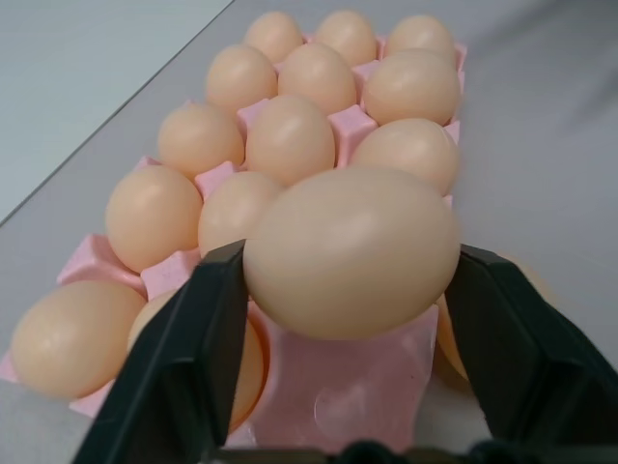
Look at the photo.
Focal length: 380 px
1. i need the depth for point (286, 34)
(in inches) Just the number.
8.5
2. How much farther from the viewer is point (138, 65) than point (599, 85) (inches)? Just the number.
2.7
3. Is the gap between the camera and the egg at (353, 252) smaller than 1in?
no
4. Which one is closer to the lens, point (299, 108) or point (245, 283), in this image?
point (245, 283)
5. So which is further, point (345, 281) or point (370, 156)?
point (370, 156)
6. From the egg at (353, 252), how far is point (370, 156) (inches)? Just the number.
2.9
